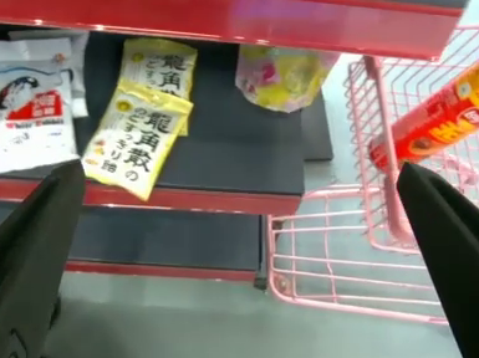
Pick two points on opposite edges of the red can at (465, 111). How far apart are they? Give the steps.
Actual span ≈ 6.4 cm
Edges: (450, 82), (476, 130)
Apparent span = √((476 - 450)² + (130 - 82)²) = 55 px
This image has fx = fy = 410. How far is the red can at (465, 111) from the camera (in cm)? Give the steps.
Distance from the camera = focal length × actual span / apparent span = 410 × 6.4 / 55 = 47.7 cm
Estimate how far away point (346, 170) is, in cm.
127.8
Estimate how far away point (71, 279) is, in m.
1.10
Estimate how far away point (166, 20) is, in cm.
29.8
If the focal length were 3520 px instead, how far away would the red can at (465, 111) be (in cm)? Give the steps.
Distance from the camera = focal length × actual span / apparent span = 3520 × 6.4 / 55 = 409.6 cm
